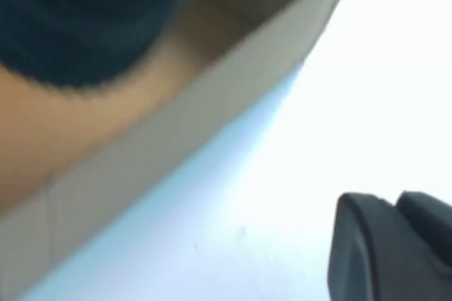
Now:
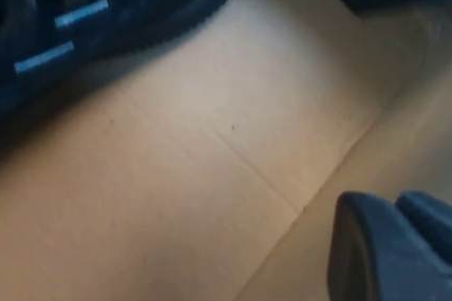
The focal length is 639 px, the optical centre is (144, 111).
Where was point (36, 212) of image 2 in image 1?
[45, 156]
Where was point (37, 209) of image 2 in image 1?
[46, 154]
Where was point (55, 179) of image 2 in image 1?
[59, 140]
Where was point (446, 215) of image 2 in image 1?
on the gripper
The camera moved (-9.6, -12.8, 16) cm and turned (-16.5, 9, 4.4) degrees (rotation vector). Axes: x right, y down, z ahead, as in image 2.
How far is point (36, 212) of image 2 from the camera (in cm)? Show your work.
Match in image 1: (45, 156)
Lens distortion: small
Without the rotation = (45, 156) rotated by (16.5, -9, -4.4) degrees = (-68, -20)
Shift in y = -20 − 212 = -232 px
Pixels from centre = -20 − 111 = -131 px
Depth = (focal length × move down − pixels from centre × move ahead) ÷ shift = (639 × (-12.8) − (-131) × 16) ÷ (-232) = (-8179.2 − (-2096)) ÷ (-232) = -6083.2 ÷ (-232) = 26.2 cm
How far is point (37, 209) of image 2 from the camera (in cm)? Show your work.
Match in image 1: (46, 154)
Lens distortion: small
Without the rotation = (46, 154) rotated by (16.5, -9, -4.4) degrees = (-68, -23)
Shift in y = -23 − 209 = -232 px
Pixels from centre = -23 − 111 = -134 px
Depth = (focal length × move down − pixels from centre × move ahead) ÷ shift = (639 × (-12.8) − (-134) × 16) ÷ (-232) = (-8179.2 − (-2144)) ÷ (-232) = -6035.2 ÷ (-232) = 26.0 cm
